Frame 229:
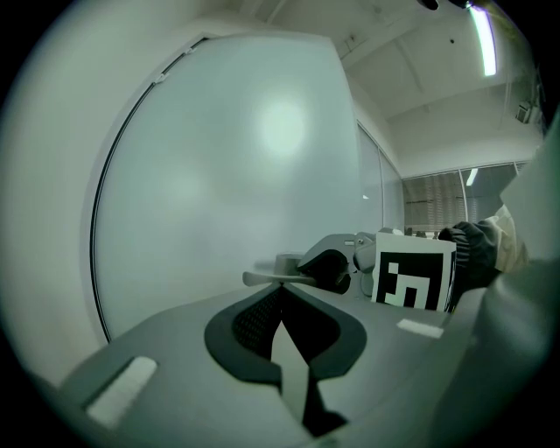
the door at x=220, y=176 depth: 49.5 cm
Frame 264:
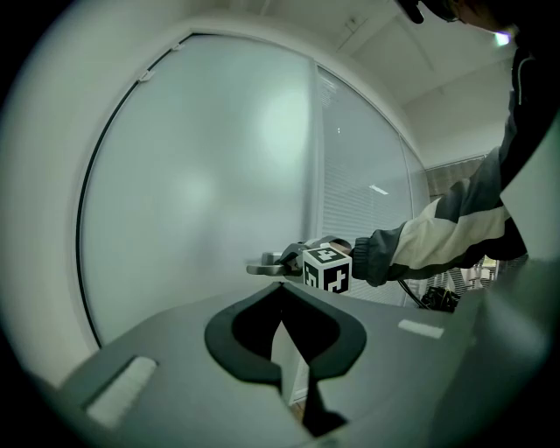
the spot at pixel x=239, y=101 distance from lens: 41.1 cm
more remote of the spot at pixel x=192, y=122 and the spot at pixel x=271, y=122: The spot at pixel x=271, y=122
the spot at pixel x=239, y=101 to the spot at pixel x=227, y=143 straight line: 22.1 cm
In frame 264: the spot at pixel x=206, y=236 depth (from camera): 36.3 cm
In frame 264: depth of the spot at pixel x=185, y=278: 33.1 cm
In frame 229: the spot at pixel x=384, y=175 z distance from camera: 138.0 cm
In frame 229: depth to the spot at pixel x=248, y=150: 55.2 cm
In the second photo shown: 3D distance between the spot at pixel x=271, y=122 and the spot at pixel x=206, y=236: 48.8 cm
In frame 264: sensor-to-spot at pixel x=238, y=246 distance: 39.7 cm
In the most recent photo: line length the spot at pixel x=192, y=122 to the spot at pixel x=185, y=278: 52.5 cm
